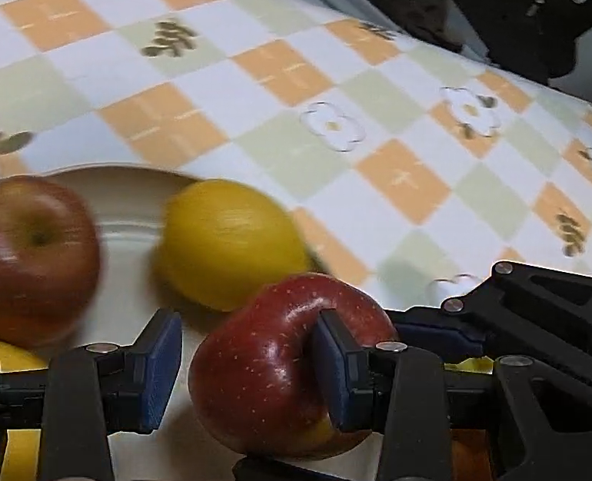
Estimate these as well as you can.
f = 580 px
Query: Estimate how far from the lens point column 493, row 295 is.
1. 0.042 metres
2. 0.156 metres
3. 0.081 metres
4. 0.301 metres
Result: 2.
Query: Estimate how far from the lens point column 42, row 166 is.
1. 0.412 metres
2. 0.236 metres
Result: 2.
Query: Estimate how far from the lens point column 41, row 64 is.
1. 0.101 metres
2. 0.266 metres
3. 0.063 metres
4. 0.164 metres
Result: 2.
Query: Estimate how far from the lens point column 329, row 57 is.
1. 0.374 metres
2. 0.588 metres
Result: 1.
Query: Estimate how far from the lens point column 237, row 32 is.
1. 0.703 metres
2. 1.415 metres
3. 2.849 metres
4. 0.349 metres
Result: 4.
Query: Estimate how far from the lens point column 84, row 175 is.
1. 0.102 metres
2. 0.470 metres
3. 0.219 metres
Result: 3.
